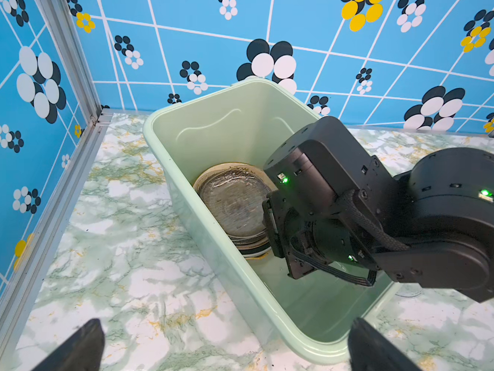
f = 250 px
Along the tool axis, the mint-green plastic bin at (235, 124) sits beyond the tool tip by 0.42 metres.
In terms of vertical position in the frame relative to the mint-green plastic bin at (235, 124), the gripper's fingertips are further down.
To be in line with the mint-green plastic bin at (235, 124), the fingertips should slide 0.03 metres right.
